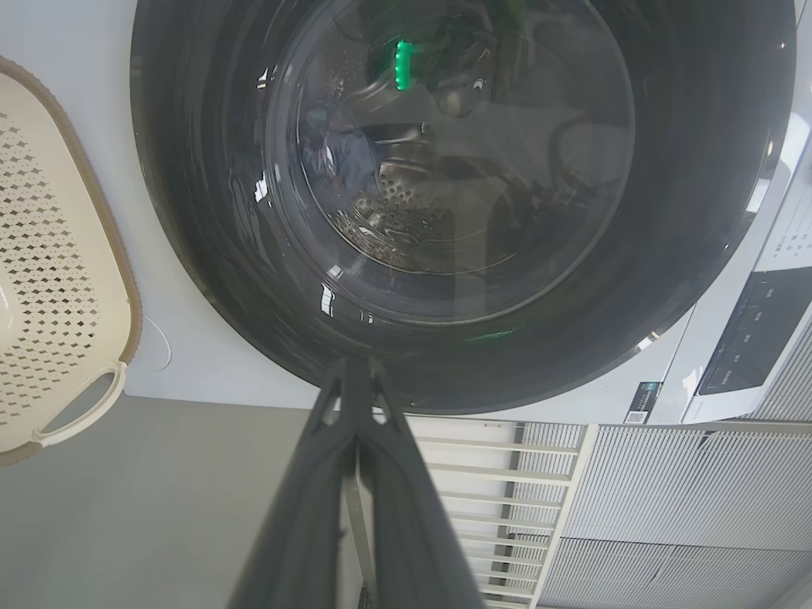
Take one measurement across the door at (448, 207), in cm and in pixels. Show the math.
Real span ≈ 45.2 cm
Endpoints: (156, 207), (746, 207)
Span in pixels = 746 - 156 = 590 px
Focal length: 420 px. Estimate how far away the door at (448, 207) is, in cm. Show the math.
Distance from the camera = focal length × real span / span in pixels = 420 × 45.2 / 590 = 32.2 cm
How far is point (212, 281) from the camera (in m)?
0.376
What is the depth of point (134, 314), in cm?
44.4
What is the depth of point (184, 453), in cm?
70.1
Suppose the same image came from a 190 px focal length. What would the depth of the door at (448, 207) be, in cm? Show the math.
Distance from the camera = focal length × real span / span in pixels = 190 × 45.2 / 590 = 14.6 cm
